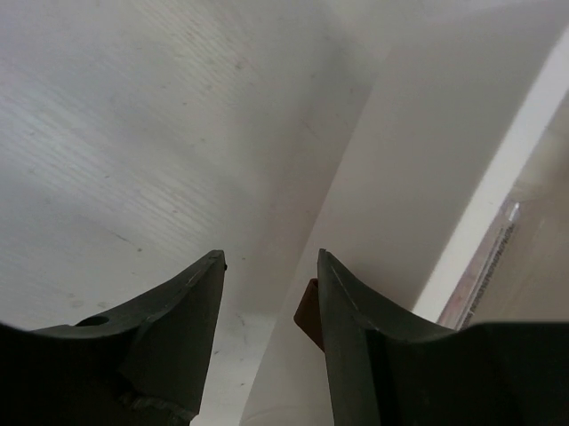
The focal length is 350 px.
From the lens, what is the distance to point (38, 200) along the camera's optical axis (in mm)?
193

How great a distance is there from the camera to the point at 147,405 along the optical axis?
0.072 metres

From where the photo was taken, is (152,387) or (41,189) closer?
(152,387)

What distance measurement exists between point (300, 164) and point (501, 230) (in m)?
0.149

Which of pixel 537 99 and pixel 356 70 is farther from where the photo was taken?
pixel 356 70

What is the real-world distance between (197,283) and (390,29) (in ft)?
0.692

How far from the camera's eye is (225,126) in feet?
0.702

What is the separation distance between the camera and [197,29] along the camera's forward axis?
186 millimetres

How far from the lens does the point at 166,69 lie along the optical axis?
189mm

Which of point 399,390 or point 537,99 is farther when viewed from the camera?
point 537,99

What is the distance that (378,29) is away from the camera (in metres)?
0.223

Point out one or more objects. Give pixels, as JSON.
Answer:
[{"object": "small white box", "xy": [400, 160]}]

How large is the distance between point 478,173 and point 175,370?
0.108 m

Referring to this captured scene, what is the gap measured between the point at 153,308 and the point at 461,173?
10.6cm

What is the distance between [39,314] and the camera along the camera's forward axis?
22.1 centimetres

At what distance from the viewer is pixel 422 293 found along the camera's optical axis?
0.399 feet

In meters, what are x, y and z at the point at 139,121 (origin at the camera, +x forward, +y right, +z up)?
(0.195, -0.082, 0.055)

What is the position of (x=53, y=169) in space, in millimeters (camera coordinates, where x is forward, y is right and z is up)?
(189, -127, 27)
